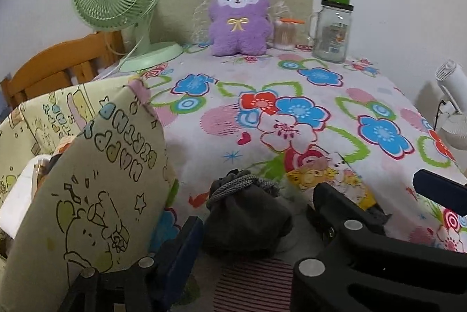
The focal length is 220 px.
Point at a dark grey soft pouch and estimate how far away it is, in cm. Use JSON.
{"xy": [246, 220], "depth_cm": 12.1}
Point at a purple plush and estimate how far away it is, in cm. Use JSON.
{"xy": [241, 28], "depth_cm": 38.6}
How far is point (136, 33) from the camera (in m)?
0.379
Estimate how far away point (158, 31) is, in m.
0.487
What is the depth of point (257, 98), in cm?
28.5
